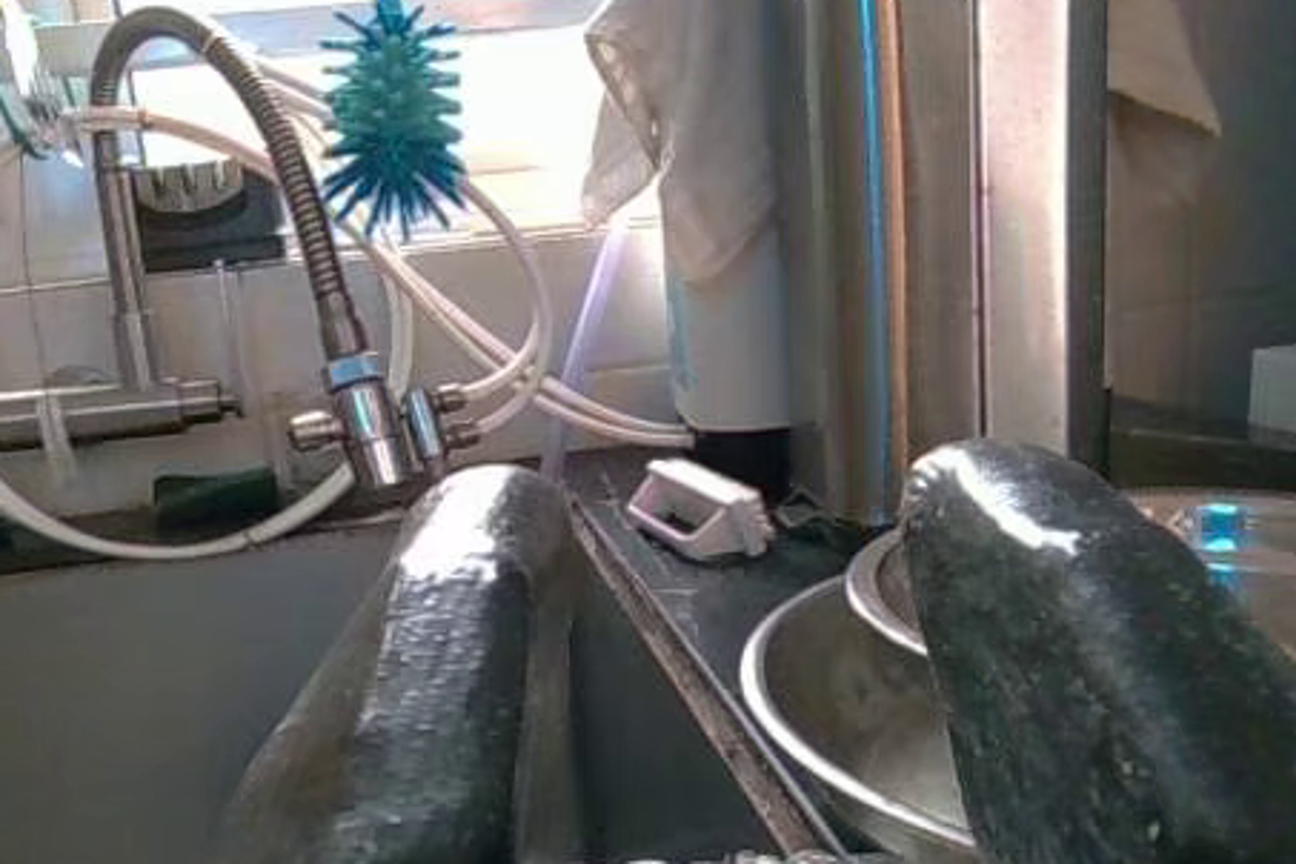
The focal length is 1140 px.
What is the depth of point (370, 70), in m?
0.446
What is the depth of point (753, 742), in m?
0.292
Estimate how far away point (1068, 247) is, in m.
0.409
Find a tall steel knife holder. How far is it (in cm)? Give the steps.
Location: (939, 35)
Opposite edges: (779, 208), (1102, 193)
Apparent size = sqrt((1102 - 779)^2 + (208 - 193)^2) = 323 px
Actual size: about 11.9 cm
Distance from the camera = focal length * actual size / apparent size = 1140 * 11.9 / 323 = 42.0 cm
